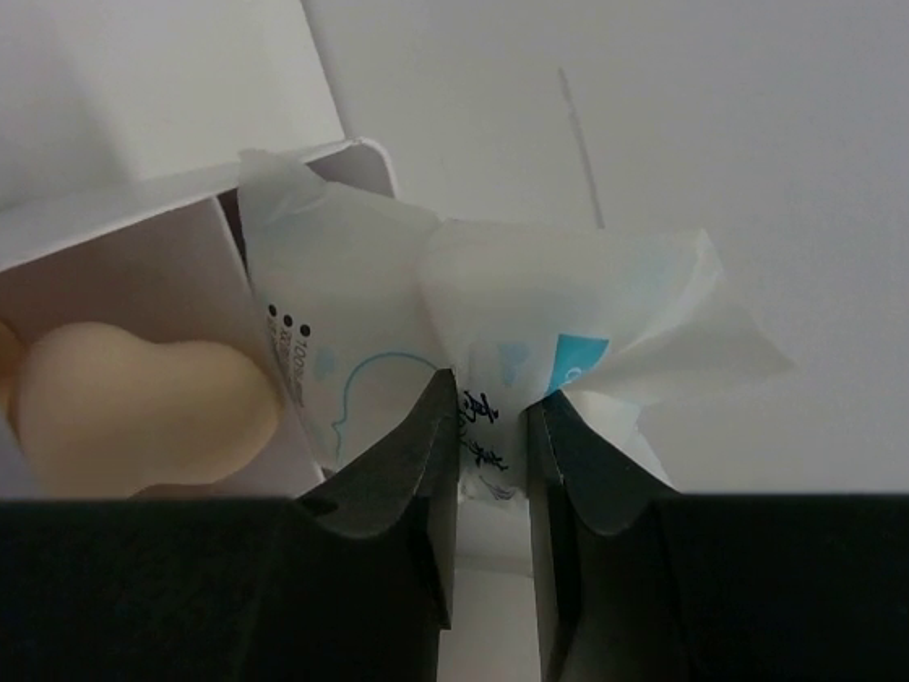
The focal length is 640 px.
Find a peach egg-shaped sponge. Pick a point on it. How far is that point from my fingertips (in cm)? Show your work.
Where the fingertips would meet: at (491, 393), depth ≈ 14.9 cm
Peach egg-shaped sponge: at (122, 413), depth ≈ 12.7 cm
Forward = object depth - fingertip depth = 12.7 - 14.9 = -2.2 cm
Right of the fingertips ≈ -7.4 cm
Down from the fingertips ≈ 0.1 cm
Total distance = √(forward² + right² + down²) = √((-2.2)² + (-7.4)² + 0.1²) = 7.7 cm
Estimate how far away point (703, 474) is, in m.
0.43
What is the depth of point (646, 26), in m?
0.31
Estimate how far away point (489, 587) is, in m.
0.52
